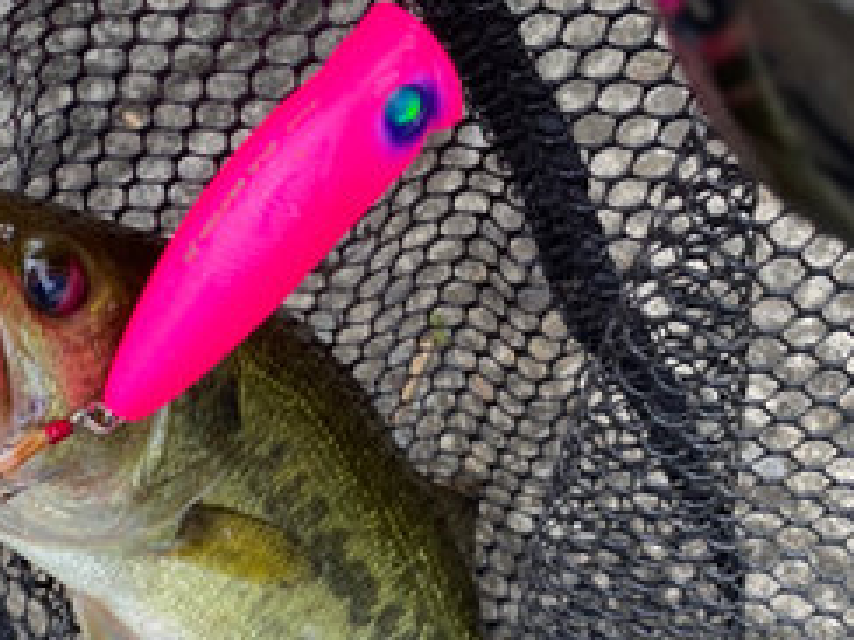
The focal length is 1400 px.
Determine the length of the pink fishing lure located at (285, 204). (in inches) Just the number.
2.3
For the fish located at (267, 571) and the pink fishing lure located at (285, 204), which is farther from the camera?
fish
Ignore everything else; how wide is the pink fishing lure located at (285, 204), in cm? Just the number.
1.5
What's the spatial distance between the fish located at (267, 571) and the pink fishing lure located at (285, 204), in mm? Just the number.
73
